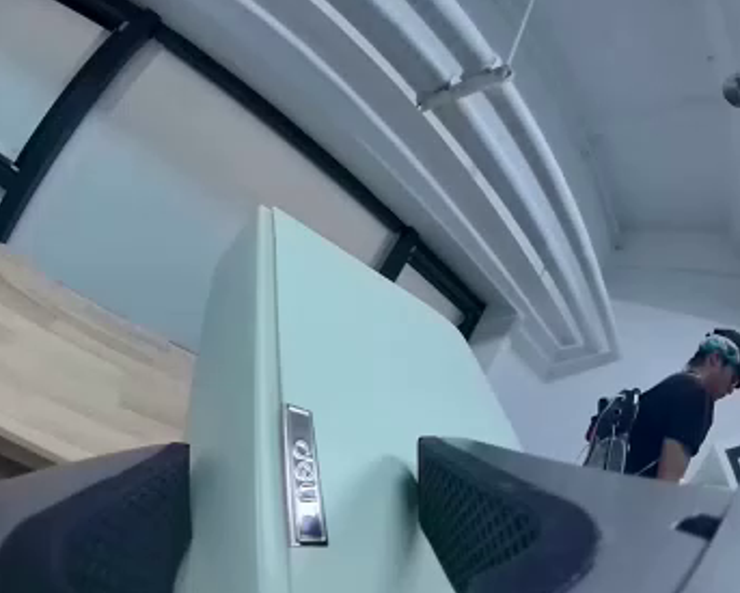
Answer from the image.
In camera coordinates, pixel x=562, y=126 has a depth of 1901 millimetres.
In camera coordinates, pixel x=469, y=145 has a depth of 1235 millimetres.
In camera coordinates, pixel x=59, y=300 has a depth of 579 millimetres.
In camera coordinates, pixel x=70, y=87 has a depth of 749 millimetres.
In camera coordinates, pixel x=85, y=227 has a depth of 940 millimetres.
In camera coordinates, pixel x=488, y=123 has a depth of 1152 millimetres.
